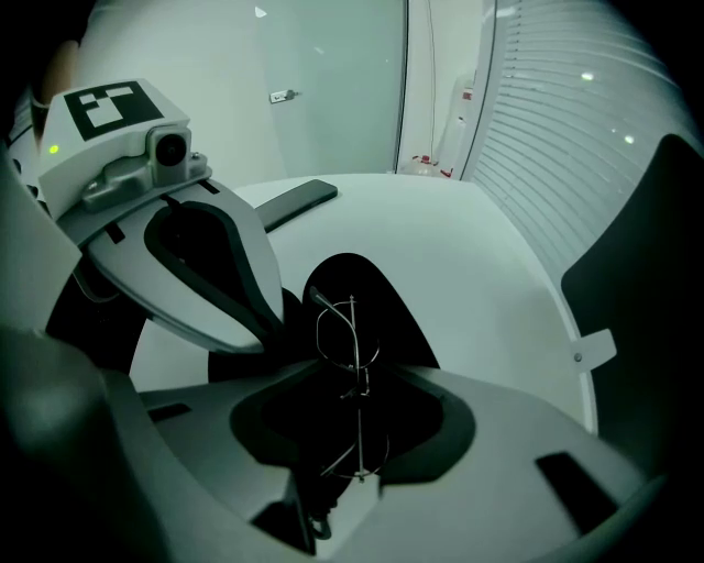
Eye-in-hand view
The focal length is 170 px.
Work out how far point [463, 154] is from the camera's viewpoint. -> ~33.8 cm
Tell me the distance from the viewpoint to point [339, 151]. -> ~102.1 cm
Camera distance of point [284, 256]? -> ~20.8 cm
How far is point [506, 267] from where the picture was taken? -> ~18.0 cm
Is point [387, 245] or is point [300, 207] the farther one from the camera? -> point [300, 207]
distance camera point [224, 148] -> ~90.9 cm
